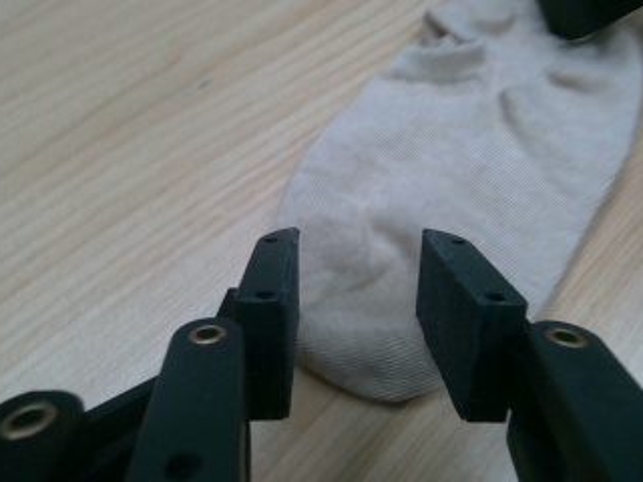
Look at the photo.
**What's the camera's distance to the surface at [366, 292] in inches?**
4.0

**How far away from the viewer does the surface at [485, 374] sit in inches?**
2.8

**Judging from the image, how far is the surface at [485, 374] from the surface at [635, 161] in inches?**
4.4

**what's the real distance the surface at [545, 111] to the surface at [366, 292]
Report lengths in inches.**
3.8

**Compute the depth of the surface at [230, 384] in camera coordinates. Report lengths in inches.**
2.2

